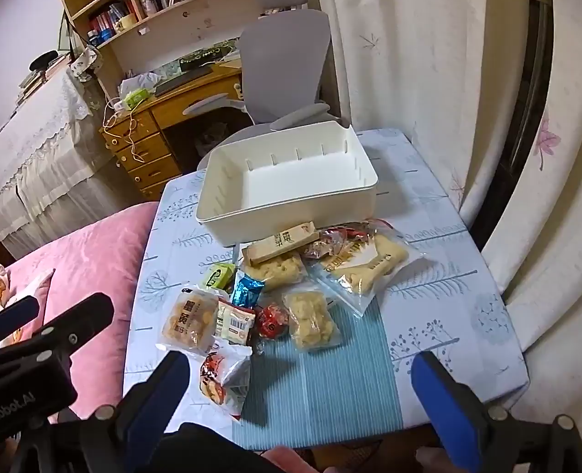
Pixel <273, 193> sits 59.8 cm from the camera.
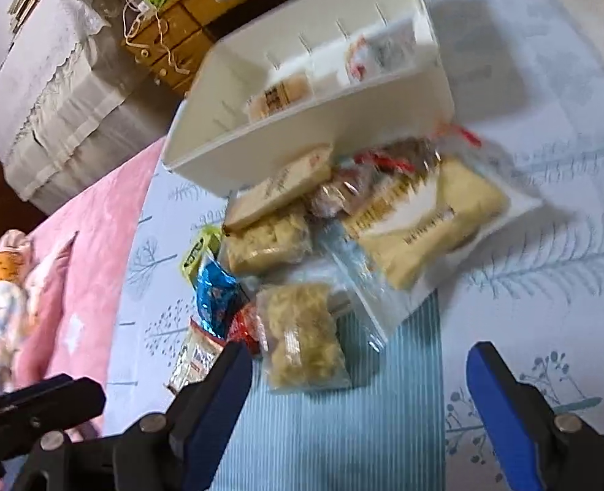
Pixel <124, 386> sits 43.5 cm from the camera.
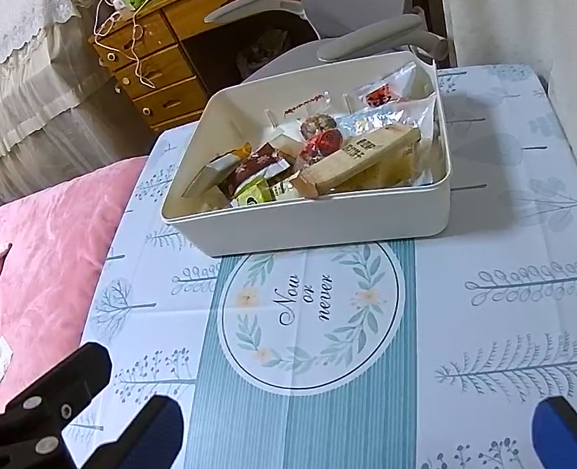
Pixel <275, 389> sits 38.3 cm from the camera.
